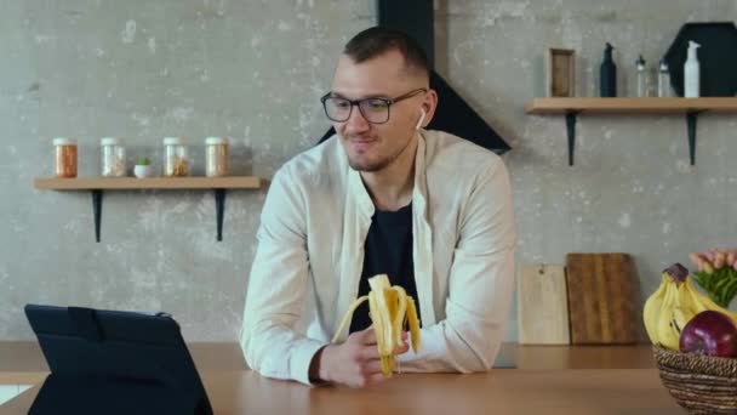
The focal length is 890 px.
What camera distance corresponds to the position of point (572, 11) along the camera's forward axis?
10.2ft

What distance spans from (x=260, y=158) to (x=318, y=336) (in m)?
1.41

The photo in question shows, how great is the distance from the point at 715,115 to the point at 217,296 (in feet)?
6.10

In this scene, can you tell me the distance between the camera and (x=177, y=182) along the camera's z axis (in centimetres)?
296

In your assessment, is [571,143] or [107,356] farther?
[571,143]

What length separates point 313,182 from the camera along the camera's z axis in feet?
5.78

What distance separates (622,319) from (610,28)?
3.31 feet

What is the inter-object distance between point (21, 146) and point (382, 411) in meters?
2.42

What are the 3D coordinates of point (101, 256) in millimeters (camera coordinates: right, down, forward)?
(-940, 173, 3139)

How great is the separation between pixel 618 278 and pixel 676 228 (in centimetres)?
28

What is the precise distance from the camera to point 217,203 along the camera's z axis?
10.2ft

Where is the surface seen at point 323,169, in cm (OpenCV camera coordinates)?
(-9, -8, 179)

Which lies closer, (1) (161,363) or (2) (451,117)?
(1) (161,363)

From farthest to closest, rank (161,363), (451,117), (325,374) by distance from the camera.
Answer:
(451,117)
(325,374)
(161,363)

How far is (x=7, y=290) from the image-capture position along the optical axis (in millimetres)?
3145

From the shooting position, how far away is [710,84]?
308 centimetres

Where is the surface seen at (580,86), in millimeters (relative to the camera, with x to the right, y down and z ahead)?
(735, -419, 3102)

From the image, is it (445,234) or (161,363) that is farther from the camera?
(445,234)

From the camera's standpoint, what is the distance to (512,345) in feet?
9.99

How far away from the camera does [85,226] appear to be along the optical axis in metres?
3.14

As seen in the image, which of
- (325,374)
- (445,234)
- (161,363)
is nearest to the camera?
(161,363)

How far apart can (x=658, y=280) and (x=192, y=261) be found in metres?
1.64

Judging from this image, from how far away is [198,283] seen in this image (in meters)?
3.14
